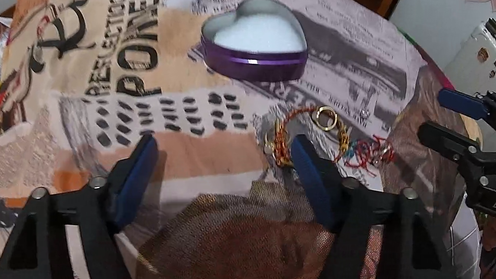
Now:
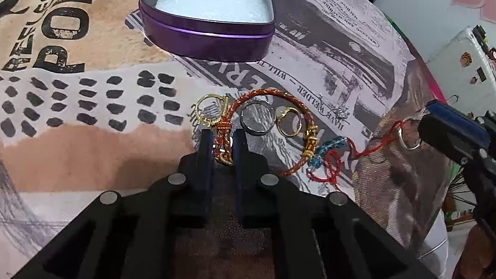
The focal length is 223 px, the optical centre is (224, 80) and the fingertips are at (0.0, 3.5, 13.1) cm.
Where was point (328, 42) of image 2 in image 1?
[349, 59]
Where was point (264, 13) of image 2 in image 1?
[298, 42]
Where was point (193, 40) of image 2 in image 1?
[247, 68]
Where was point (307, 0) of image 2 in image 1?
[330, 27]
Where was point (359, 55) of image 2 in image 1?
[376, 67]
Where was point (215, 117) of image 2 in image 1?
[270, 122]
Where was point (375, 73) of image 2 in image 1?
[390, 80]
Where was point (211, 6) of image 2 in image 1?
[257, 40]
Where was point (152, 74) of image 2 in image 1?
[218, 95]
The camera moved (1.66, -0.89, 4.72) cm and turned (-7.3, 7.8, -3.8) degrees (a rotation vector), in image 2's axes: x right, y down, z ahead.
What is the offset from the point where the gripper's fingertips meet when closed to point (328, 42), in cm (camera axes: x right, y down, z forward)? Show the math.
In image 1: (349, 59)
Lens distortion: too large to triangulate
Depth by eye: about 18.1 cm
Right of the camera: about 9.2 cm
Down from the camera: about -3.4 cm
From the fingertips = (right, down, depth) - fingertips = (9.2, -3.4, 18.1) - (0.0, 3.5, 13.1) = (9.2, -6.9, 5.0) cm
Between the fingers? no
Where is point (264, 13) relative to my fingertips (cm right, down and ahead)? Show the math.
In image 1: (298, 42)
Lens distortion: small
With the camera's turn undone = (298, 42) rotated by (7.3, -7.8, 3.8) degrees = (270, 18)
Disparity in x = 270 - 264 = 6 px, too small to triangulate
Depth by eye: about 14.5 cm
Right of the camera: about 2.7 cm
Down from the camera: about -4.6 cm
From the fingertips = (right, down, depth) - fingertips = (2.7, -4.6, 14.5) - (0.0, 3.5, 13.1) = (2.7, -8.1, 1.4) cm
Between the fingers? no
